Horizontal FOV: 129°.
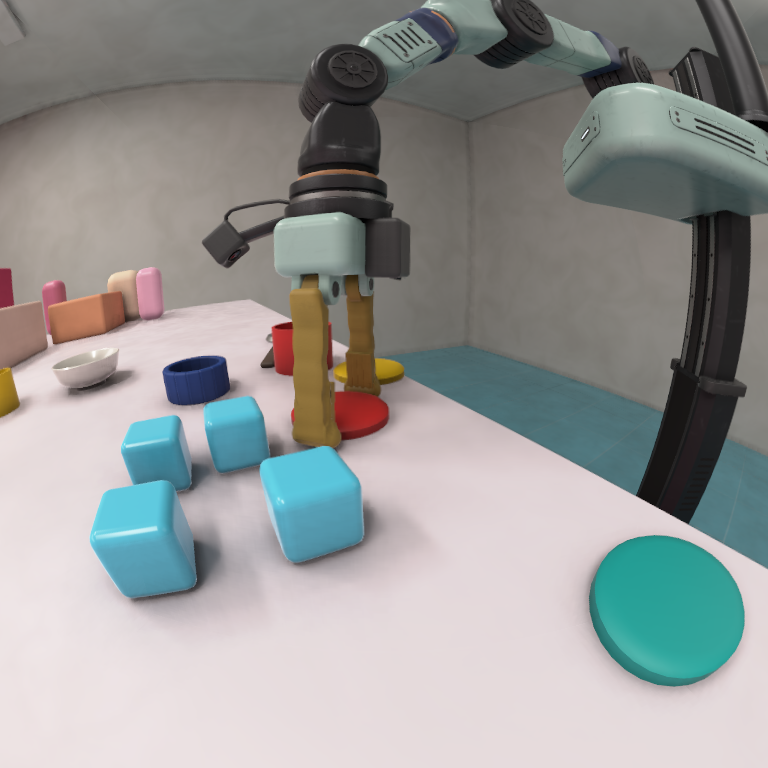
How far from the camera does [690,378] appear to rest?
0.338 meters

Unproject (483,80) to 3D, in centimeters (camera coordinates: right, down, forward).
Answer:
(97.4, -297.0, 228.9)

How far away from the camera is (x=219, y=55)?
1.629 meters

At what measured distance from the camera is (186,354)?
0.451 metres

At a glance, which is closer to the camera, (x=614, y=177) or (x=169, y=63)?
(x=614, y=177)

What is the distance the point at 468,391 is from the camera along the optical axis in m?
2.714

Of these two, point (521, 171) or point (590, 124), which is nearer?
point (590, 124)

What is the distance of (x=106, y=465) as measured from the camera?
6.59 inches

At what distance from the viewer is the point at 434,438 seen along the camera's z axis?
21.6cm

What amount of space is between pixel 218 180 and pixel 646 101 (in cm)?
323.6

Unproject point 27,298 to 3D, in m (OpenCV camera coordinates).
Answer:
(-3.209, -0.770, 1.774)

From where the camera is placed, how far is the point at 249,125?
2.343 metres

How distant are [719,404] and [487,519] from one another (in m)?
0.424

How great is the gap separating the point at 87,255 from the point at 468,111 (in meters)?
4.287

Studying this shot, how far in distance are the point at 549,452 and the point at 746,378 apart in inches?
112.19

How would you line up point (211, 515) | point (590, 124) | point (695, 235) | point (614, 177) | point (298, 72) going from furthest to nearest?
point (298, 72), point (695, 235), point (614, 177), point (590, 124), point (211, 515)

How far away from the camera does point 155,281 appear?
2.973ft

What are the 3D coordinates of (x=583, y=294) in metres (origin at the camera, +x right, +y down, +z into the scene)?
(1.861, -0.835, 2.724)

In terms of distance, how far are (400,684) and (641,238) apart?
3187 mm

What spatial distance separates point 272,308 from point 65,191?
2.416 metres

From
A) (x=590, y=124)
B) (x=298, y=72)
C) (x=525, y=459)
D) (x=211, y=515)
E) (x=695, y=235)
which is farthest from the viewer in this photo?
(x=298, y=72)

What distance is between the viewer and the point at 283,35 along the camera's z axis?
61.16 inches

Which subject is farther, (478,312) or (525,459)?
(478,312)
